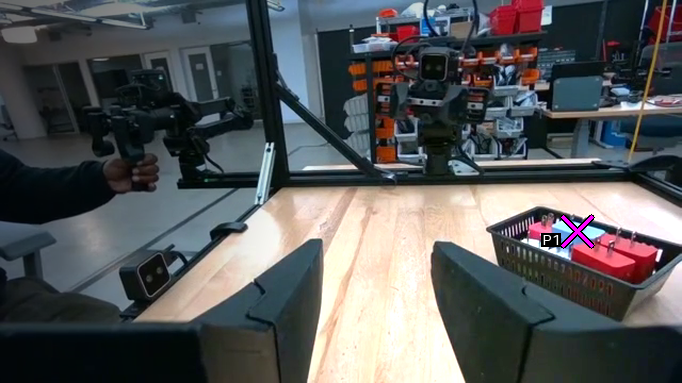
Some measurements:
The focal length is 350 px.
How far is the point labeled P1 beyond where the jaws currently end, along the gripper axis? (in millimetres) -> Roughly 252 millimetres.
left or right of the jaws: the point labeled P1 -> Right.
